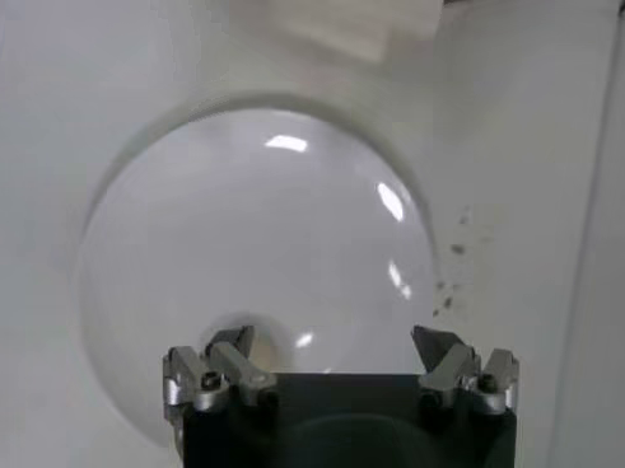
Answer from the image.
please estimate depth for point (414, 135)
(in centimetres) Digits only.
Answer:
41.4
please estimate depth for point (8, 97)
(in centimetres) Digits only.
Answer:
34.5
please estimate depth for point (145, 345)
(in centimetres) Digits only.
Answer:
36.8
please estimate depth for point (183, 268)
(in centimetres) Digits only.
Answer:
37.3
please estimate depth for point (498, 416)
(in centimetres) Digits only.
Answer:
14.6
